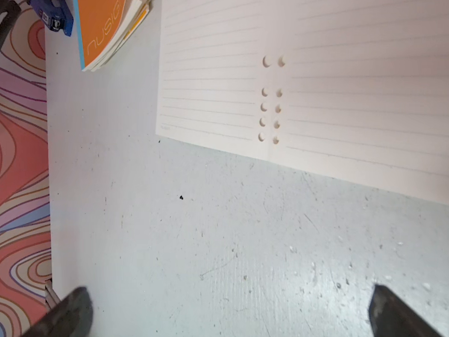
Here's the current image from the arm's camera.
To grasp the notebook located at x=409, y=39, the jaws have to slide right.
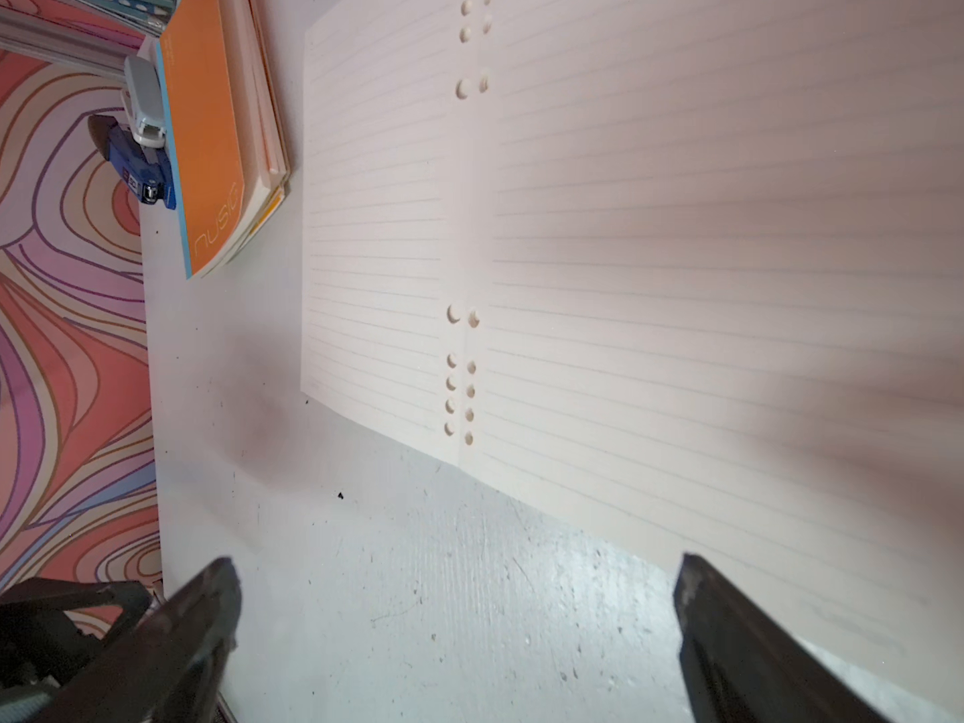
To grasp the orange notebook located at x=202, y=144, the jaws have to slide left.
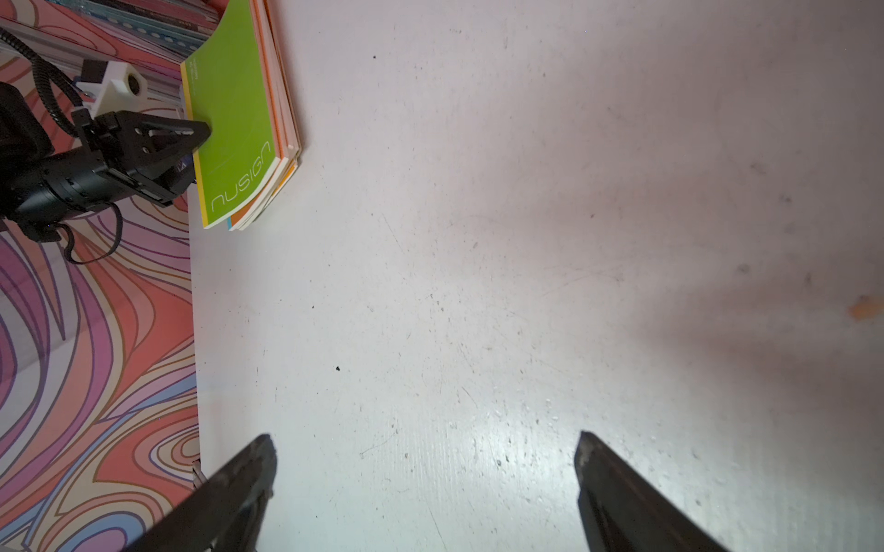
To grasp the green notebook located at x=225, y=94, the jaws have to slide left.
